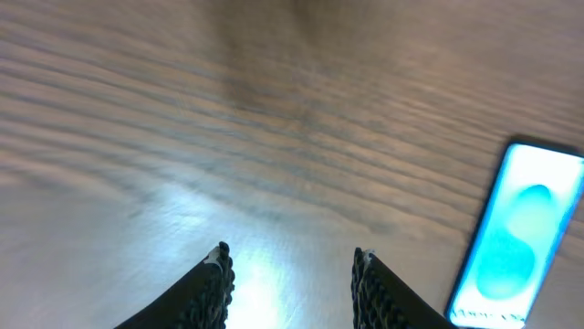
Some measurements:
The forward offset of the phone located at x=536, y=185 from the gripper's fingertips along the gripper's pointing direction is 12 centimeters.
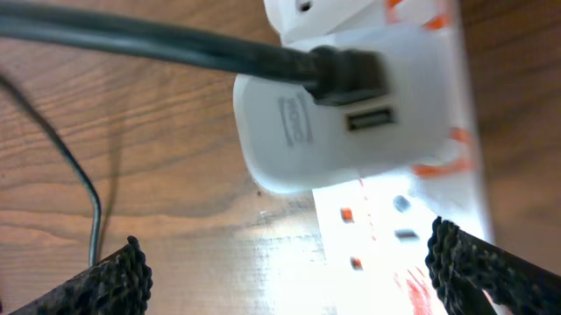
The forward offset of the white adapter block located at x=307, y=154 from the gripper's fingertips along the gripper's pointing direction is 1 centimeter.
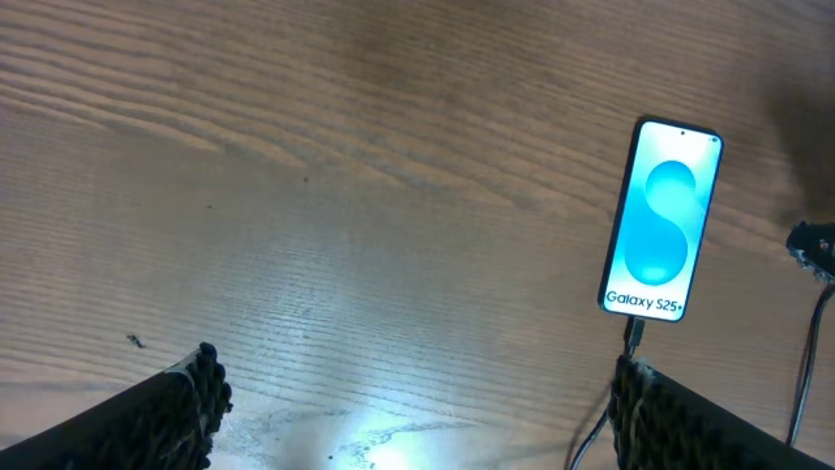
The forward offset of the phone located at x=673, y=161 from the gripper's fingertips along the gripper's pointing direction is 26 centimeters.
